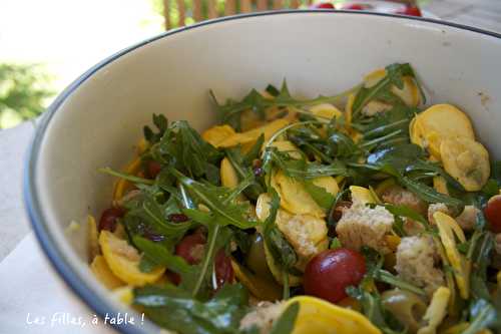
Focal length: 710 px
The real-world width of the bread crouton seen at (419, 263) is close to 2.5 centimetres.
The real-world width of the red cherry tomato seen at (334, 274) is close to 2.8 centimetres.
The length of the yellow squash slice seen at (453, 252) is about 3.7 centimetres.
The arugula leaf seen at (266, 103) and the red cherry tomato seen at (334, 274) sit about 13.8 centimetres from each other.
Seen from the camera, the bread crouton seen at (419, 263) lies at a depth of 29.2 centimetres.
